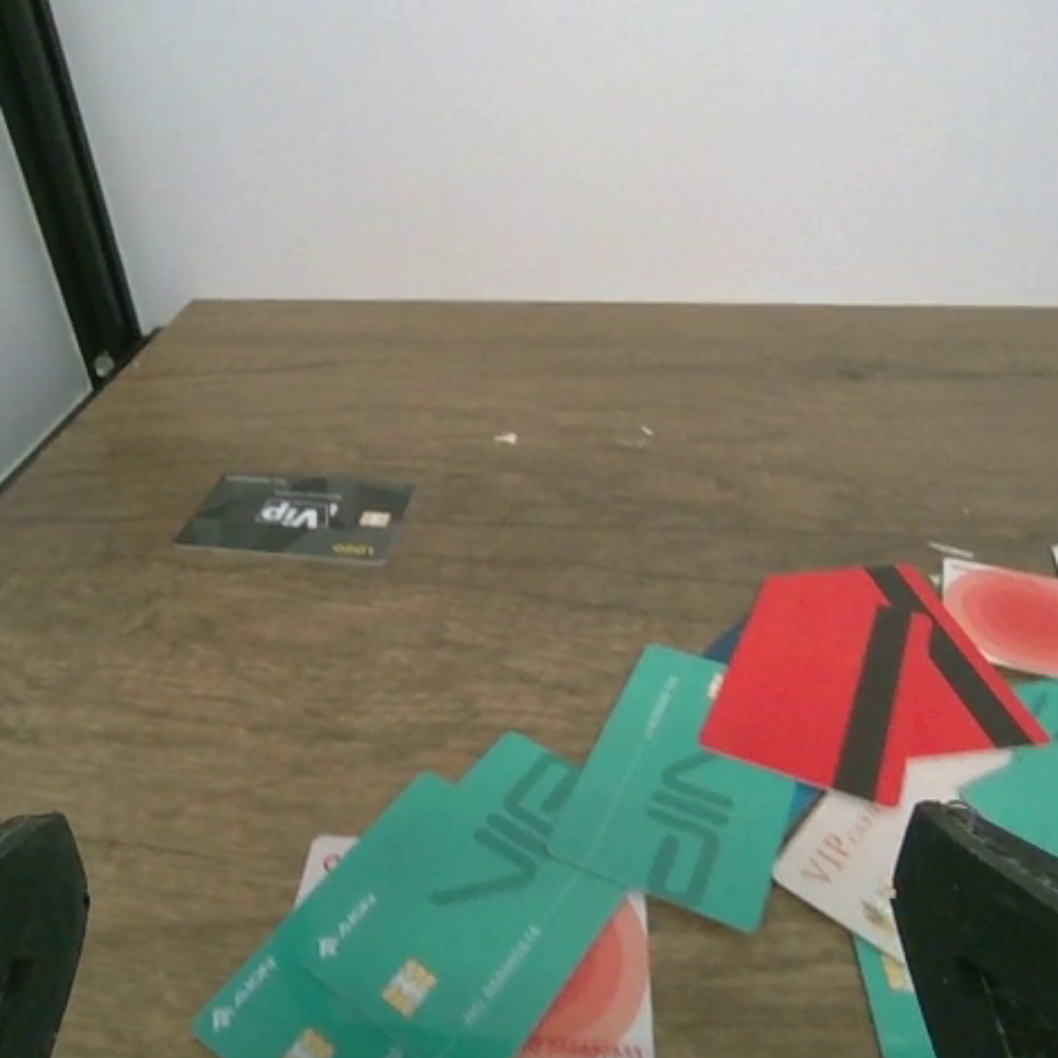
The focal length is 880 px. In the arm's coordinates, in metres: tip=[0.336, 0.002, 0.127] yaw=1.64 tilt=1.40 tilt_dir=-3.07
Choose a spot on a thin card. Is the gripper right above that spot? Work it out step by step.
Thin card: pixel (452, 944)
Where the gripper would land: below the picture
Gap right in the picture ≈ -0.011 m
Gap up in the picture ≈ 0.058 m
Picture right, in the arm's axes = (cos(yaw), sin(yaw)) = (cos(1.64), sin(1.64)) = (-0.069, 0.998)
Picture up, in the arm's axes = (-sin(yaw), cos(yaw)) = (-0.998, -0.069)
Move = gap right × picture right + gap up × picture up = -0.011 × (-0.069, 0.998) + 0.058 × (-0.998, -0.069) = (-0.057, -0.015) m
Target = tip + move = (0.336, 0.002) + (-0.057, -0.015) = (0.279, -0.013) m
Length of the move = √((-0.057)² + (-0.015)²) = 0.059 m
Lined up (within 0.02 m)? 0.059 ≥ 0.02, so no
